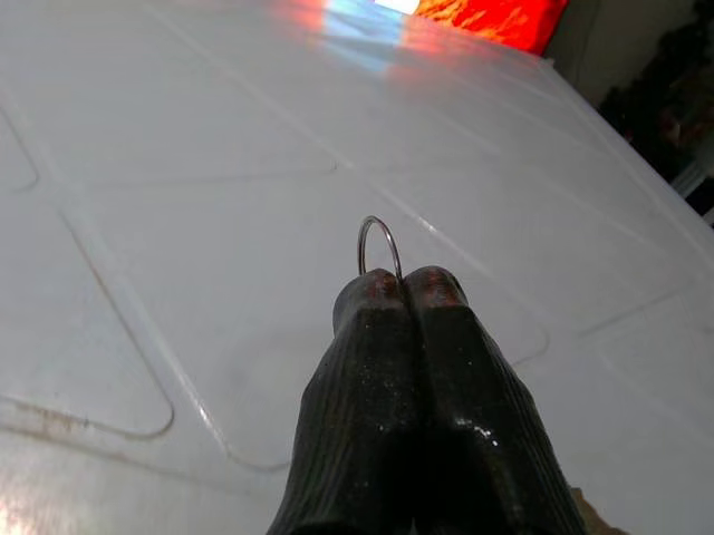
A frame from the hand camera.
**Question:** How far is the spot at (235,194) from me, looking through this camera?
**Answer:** 16.7 cm.

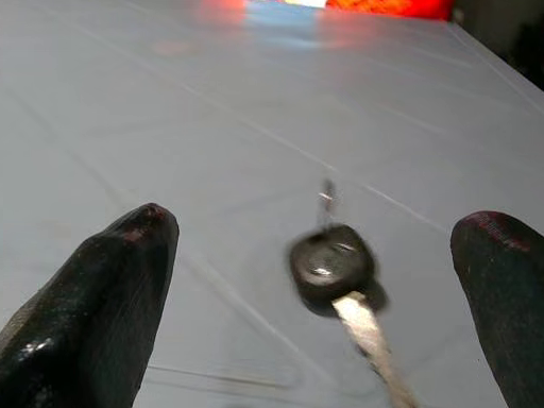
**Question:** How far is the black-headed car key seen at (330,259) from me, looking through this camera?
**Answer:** 17.9 cm.

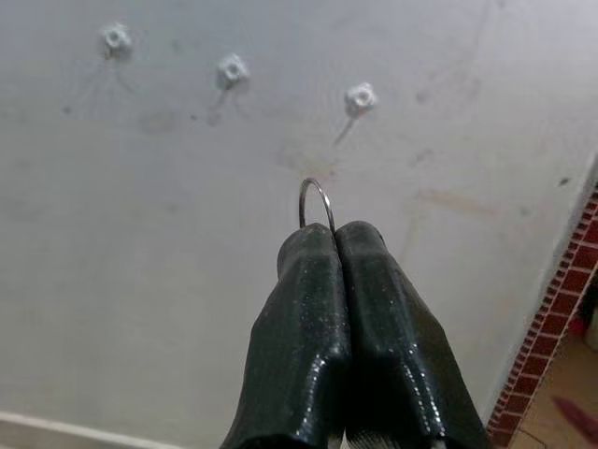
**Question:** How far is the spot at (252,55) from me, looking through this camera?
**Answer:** 68.0 cm.

